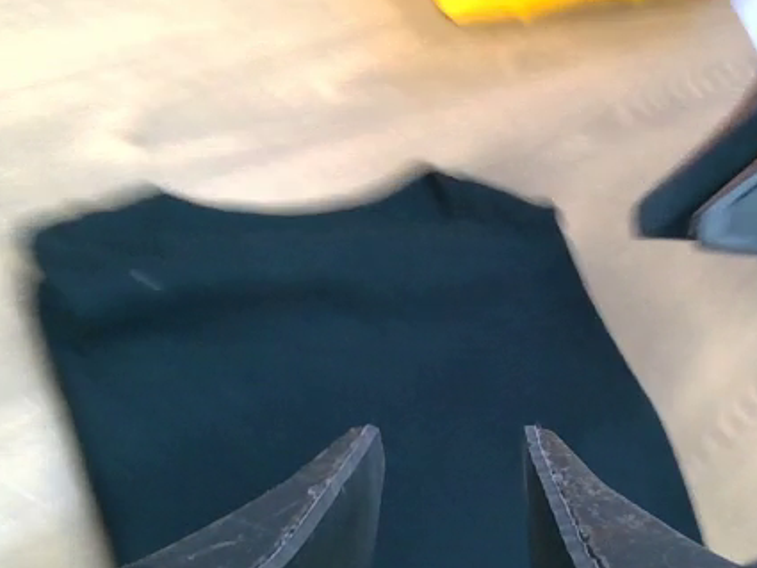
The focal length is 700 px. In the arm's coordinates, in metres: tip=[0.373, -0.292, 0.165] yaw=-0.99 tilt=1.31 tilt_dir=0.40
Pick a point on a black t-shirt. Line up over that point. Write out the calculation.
Black t-shirt: pixel (221, 344)
Where the gripper would land: (253, 525)
Error right in the picture ≈ -0.022 m
Error up in the picture ≈ 0.068 m
Picture right, in the arm's axes = (cos(yaw), sin(yaw)) = (cos(-0.99), sin(-0.99)) = (0.549, -0.836)
Picture up, in the arm's axes = (-sin(yaw), cos(yaw)) = (0.836, 0.549)
Move = error right × picture right + error up × picture up = -0.022 × (0.549, -0.836) + 0.068 × (0.836, 0.549) = (0.045, 0.056) m
Target = tip + move = (0.373, -0.292) + (0.045, 0.056) = (0.418, -0.236) m
Distance to move = √(0.045² + 0.056²) = 0.072 m
Lined up before moving (within 0.02 m)? 0.072 ≥ 0.02, so no
